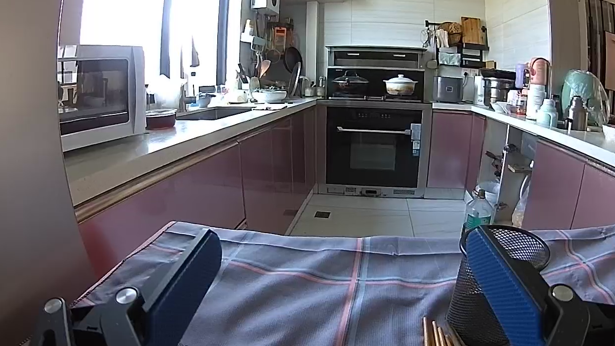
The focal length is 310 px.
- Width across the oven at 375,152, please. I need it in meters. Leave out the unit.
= 0.854
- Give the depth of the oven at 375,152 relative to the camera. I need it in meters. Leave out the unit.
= 2.411
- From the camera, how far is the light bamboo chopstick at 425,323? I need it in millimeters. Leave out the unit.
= 260
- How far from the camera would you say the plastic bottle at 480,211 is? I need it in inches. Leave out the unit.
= 66.0
